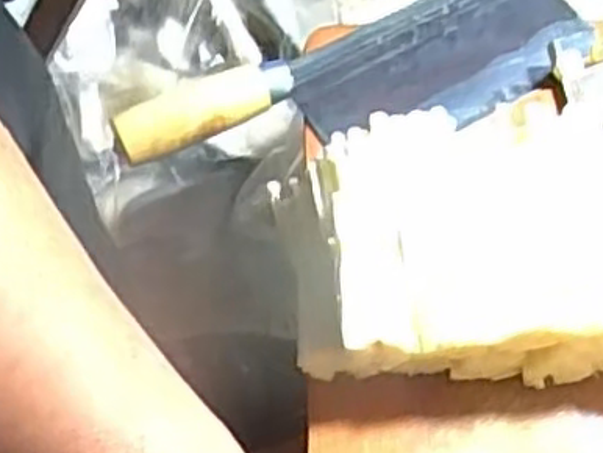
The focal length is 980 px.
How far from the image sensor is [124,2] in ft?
2.392

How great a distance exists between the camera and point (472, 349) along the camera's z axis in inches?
16.36

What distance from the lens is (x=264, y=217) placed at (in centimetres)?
64.9

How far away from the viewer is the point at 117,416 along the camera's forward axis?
203 mm

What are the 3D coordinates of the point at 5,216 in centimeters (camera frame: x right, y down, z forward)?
(-6.6, -0.2, 21.7)

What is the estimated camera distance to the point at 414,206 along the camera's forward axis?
0.441m

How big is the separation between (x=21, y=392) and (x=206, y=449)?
0.042 m

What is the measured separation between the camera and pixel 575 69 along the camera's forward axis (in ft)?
1.731

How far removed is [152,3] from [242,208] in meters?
0.200

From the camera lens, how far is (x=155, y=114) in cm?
52.4

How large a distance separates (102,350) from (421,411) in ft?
0.839

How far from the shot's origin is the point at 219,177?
691mm

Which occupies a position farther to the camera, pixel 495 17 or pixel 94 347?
pixel 495 17

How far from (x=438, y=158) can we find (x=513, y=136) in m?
0.036

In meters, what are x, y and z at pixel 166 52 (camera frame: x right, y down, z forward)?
(-0.095, -0.122, 0.696)

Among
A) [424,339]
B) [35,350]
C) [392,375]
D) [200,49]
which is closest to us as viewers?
[35,350]

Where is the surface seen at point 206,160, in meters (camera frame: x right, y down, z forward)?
(-0.066, -0.046, 0.686)

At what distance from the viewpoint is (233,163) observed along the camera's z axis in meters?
0.689

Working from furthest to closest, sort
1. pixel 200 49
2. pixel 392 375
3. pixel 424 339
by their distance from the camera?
pixel 200 49 > pixel 392 375 > pixel 424 339

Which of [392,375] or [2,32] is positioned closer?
[2,32]

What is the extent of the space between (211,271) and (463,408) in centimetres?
30.6

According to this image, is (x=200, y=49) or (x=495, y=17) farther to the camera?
(x=200, y=49)

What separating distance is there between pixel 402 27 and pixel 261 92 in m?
0.094
